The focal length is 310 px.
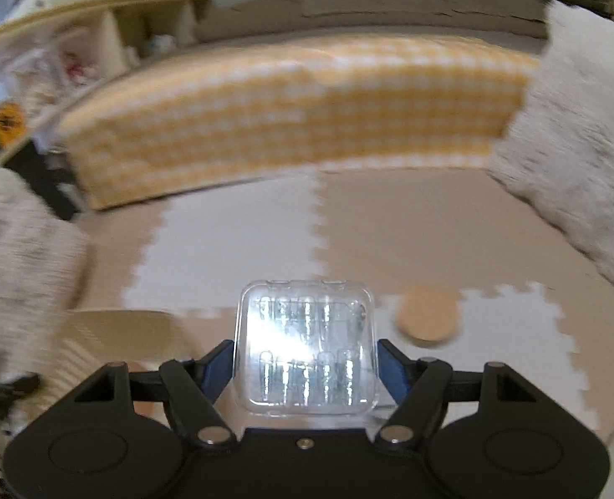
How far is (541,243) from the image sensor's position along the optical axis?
0.350m

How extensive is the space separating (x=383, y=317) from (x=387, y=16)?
1402 millimetres

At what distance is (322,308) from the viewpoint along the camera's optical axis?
0.469ft

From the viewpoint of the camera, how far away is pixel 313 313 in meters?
0.142

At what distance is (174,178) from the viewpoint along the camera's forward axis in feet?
1.826

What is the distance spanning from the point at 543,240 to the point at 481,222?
0.102 meters

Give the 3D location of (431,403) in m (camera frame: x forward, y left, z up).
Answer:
(0.065, -0.031, -0.037)

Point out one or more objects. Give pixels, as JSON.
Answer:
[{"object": "clear plastic case", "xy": [307, 346]}]

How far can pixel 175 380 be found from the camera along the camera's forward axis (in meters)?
0.076

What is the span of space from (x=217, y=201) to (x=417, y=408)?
52.4 centimetres

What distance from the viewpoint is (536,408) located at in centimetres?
5.1

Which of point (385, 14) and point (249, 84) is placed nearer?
point (249, 84)

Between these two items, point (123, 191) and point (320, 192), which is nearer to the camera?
point (320, 192)

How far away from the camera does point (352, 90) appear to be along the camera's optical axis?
0.415m

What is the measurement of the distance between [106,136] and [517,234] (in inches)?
28.25

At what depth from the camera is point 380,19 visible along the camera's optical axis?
1106 mm

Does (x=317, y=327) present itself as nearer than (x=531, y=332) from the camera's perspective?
Yes

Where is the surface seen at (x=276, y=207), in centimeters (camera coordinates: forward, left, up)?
(49.0, 4.8, 6.6)
